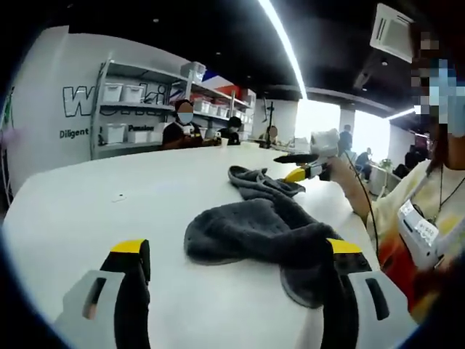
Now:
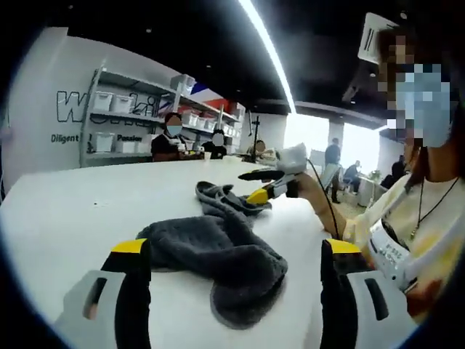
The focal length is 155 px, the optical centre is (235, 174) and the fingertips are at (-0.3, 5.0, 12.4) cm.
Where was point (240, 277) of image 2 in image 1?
[311, 256]
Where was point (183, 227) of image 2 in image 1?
[241, 212]
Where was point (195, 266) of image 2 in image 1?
[266, 251]
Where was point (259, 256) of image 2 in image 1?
[328, 233]
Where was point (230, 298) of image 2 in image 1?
[306, 277]
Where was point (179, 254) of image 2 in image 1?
[248, 240]
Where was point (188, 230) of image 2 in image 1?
[246, 214]
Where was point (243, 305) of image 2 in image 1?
[315, 284]
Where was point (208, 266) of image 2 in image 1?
[281, 249]
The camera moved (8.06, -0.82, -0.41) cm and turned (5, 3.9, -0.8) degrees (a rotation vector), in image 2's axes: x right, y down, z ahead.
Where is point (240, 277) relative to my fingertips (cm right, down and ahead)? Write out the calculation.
Same point in image 1: (311, 256)
Lens distortion: too large to triangulate
Depth by eye ~ 16.7 cm
Right of the camera ~ 0.7 cm
Down from the camera ~ 13.3 cm
Offset = (right, down, depth) - fingertips = (0.7, 13.3, 16.7) - (-0.3, 5.0, 12.4) = (1.0, 8.3, 4.3) cm
Between the fingers? no
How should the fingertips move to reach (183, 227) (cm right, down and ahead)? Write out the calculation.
Same point in image 1: (241, 212)
Lens distortion: too large to triangulate
Depth by eye ~ 24.1 cm
Right of the camera ~ -8.8 cm
Down from the camera ~ 8.9 cm
Offset = (right, down, depth) - fingertips = (-8.8, 8.9, 24.1) - (-0.3, 5.0, 12.4) = (-8.5, 3.9, 11.7) cm
Between the fingers? no
